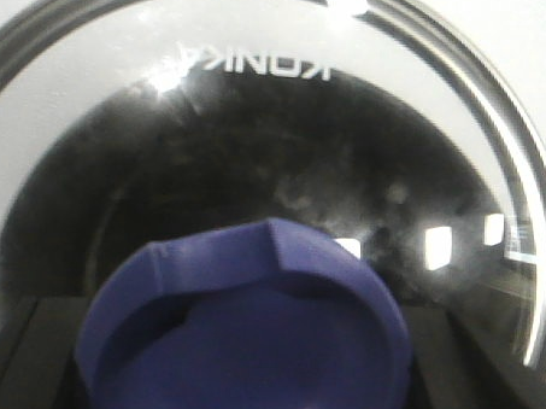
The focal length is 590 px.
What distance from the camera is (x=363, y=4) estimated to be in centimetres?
24.2

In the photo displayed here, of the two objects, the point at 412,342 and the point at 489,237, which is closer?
the point at 412,342

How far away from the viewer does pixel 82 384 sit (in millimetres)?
86

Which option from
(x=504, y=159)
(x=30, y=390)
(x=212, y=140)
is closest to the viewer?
(x=30, y=390)

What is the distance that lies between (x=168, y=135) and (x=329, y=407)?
0.128 m

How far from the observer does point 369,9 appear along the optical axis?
242 millimetres

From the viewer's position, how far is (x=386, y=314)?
0.290 ft

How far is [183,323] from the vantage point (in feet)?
0.290

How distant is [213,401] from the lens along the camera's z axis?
0.090 meters

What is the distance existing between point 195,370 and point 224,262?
0.75 inches

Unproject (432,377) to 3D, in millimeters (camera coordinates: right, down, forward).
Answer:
(24, 26, 90)

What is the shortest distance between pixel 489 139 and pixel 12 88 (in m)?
0.196

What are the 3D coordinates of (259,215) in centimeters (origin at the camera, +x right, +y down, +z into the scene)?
(-0.5, 0.4, 20.0)

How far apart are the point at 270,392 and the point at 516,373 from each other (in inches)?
1.39

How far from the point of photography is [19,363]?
0.085 metres

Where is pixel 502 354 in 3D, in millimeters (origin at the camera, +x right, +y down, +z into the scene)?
(34, 22, 90)

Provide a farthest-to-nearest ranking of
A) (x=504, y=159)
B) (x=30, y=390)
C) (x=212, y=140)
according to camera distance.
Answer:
(x=504, y=159), (x=212, y=140), (x=30, y=390)

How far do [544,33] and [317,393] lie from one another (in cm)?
25.1

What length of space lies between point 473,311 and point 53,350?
15.5cm

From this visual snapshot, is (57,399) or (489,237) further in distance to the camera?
(489,237)

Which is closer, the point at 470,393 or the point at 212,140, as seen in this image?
the point at 470,393

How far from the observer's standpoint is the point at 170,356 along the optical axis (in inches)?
3.51

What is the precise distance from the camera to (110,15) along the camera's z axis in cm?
23.6
